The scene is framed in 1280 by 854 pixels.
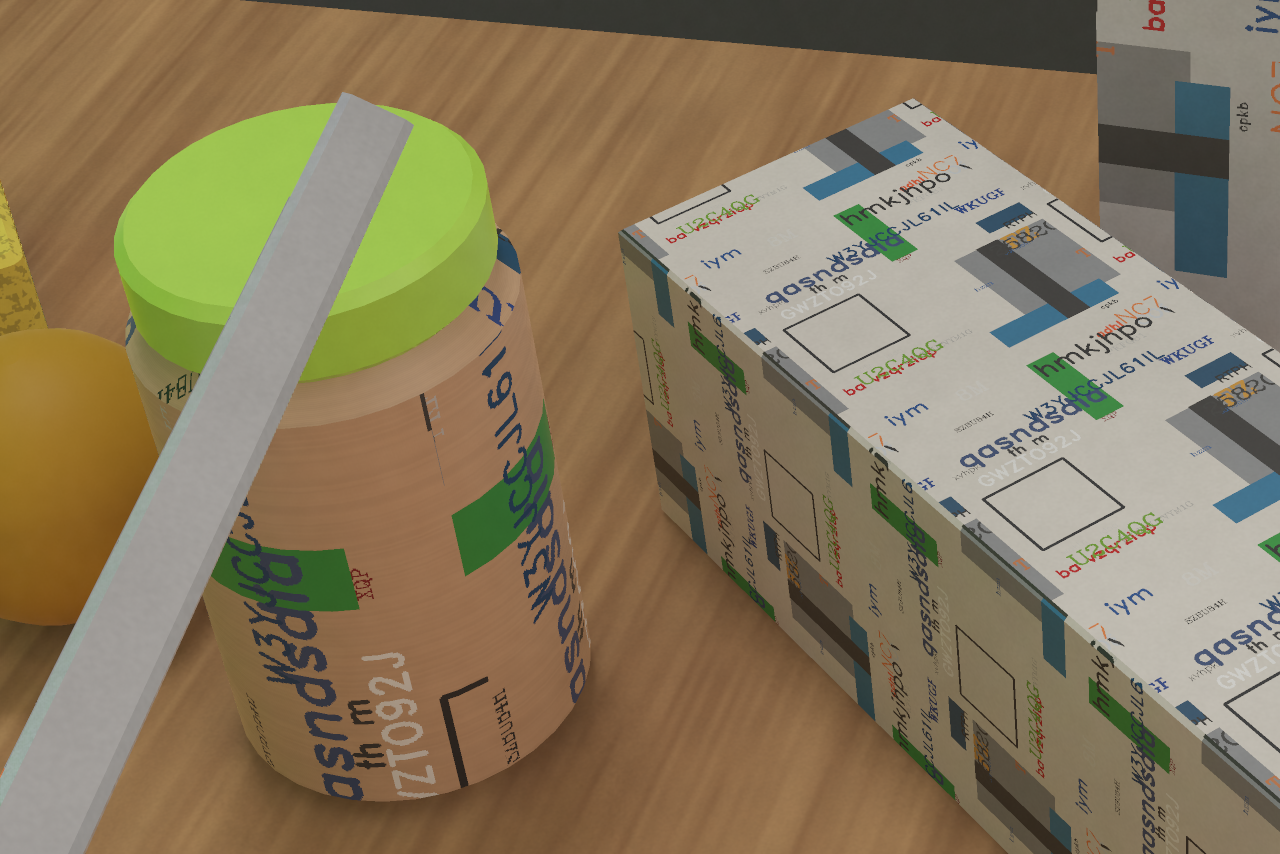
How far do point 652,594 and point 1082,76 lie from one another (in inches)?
7.61

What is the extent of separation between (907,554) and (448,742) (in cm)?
8.8

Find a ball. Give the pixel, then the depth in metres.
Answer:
[65,467], 0.483 metres

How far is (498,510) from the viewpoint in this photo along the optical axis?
0.437 m

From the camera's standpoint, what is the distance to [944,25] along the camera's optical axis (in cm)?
104.2

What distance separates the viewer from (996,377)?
43.5 cm

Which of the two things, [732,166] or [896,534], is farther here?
[732,166]

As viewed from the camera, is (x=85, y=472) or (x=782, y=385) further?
(x=85, y=472)

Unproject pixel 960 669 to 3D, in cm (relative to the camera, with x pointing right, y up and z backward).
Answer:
(5.2, -3.9, -43.0)

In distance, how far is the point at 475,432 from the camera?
1.396 ft

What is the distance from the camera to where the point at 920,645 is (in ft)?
1.444

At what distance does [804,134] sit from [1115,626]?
254mm

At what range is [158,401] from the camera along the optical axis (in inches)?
16.62

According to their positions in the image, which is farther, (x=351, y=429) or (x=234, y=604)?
(x=234, y=604)

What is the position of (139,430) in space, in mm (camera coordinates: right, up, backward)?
(-92, -1, -492)

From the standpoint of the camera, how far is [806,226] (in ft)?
1.554

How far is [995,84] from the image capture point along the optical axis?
62.7 cm

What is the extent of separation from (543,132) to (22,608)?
19.6cm
